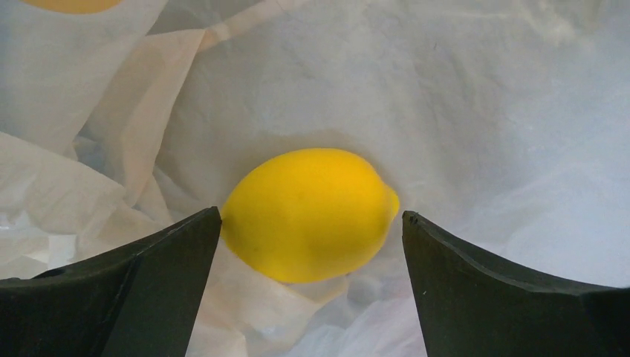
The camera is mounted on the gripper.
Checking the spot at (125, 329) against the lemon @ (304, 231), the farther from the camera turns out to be the lemon @ (304, 231).
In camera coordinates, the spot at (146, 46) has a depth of 0.171 m.
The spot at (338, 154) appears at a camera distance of 0.177 m.
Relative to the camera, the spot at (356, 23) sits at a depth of 0.177 m.
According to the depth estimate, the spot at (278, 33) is 0.176 m from the camera.
